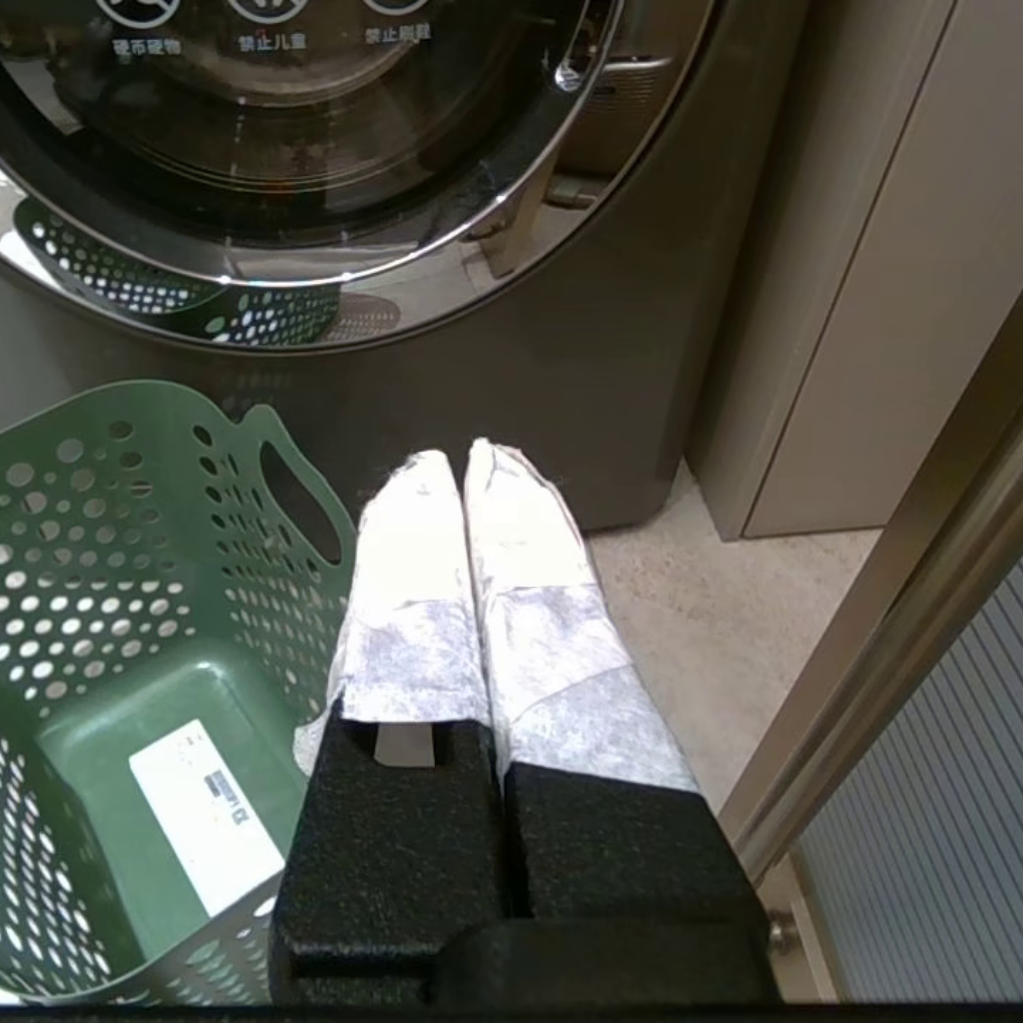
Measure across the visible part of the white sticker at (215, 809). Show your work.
Real size ≈ 6.8 cm
Endpoints: (167, 838), (243, 794)
Size in the image = √((243 − 167)² + (838 − 794)²) = 88 px
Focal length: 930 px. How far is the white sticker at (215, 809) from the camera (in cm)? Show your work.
Distance = focal length × real size ÷ size in the image = 930 × 6.8 ÷ 88 = 71.9 cm
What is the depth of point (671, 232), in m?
0.63
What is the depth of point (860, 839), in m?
0.50
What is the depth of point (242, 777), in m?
0.76
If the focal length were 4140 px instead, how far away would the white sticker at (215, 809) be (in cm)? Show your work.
Distance = focal length × real size ÷ size in the image = 4140 × 6.8 ÷ 88 = 319.9 cm
